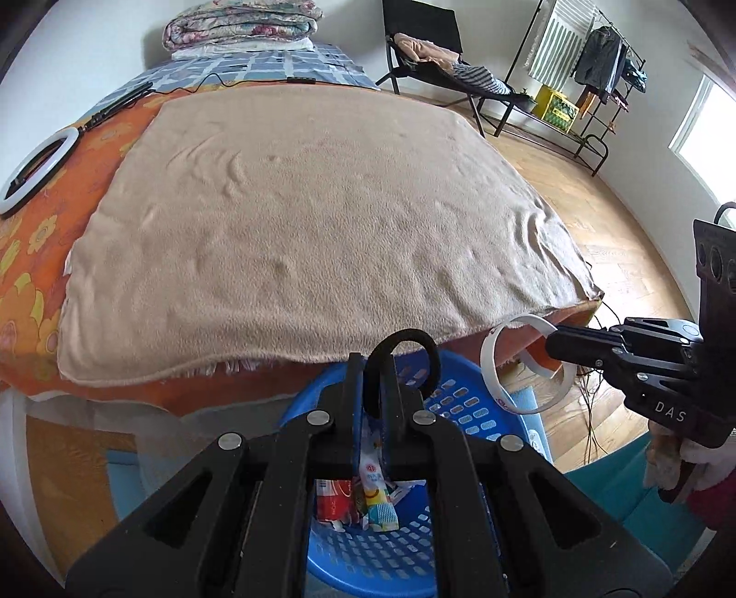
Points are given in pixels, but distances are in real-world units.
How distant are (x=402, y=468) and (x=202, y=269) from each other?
0.636 ft

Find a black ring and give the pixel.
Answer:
[405,357]

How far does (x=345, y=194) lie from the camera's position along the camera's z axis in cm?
26.9

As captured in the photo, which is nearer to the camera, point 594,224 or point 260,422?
point 260,422

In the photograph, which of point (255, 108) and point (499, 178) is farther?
point (499, 178)

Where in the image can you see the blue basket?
(465, 405)

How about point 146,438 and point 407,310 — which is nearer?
point 407,310

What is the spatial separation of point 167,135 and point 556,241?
22.91 inches

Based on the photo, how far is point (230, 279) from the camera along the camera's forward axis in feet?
0.62

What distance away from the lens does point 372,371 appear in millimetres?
107

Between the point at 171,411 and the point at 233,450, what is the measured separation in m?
0.27

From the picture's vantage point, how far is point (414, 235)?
261 mm

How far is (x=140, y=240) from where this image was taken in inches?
7.21

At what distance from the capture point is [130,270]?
0.552ft

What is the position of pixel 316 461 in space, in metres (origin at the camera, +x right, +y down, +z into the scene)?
(-0.014, 0.045, 0.064)

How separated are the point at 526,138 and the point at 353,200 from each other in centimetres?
203.5

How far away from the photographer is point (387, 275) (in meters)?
0.23

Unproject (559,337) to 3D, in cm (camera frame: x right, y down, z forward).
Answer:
(11.5, 2.9, 14.2)

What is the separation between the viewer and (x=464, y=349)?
0.27 meters
